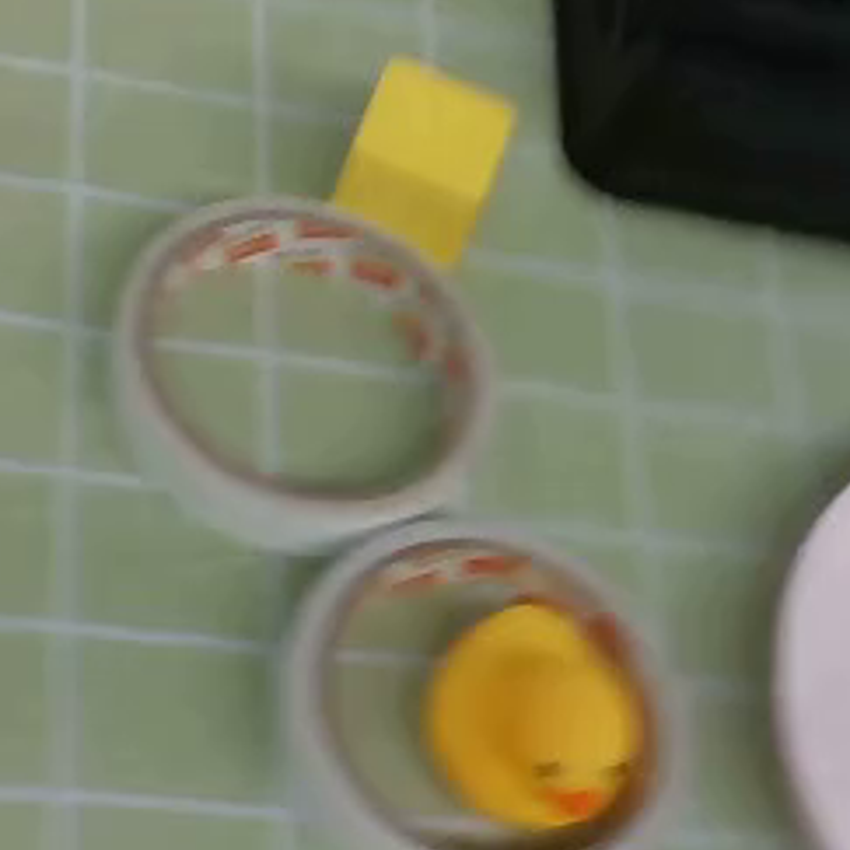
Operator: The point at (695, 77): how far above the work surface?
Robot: 3.6cm
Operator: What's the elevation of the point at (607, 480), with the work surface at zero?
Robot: 0.0cm
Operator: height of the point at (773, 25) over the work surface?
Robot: 3.9cm
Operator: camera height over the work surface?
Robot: 41.7cm
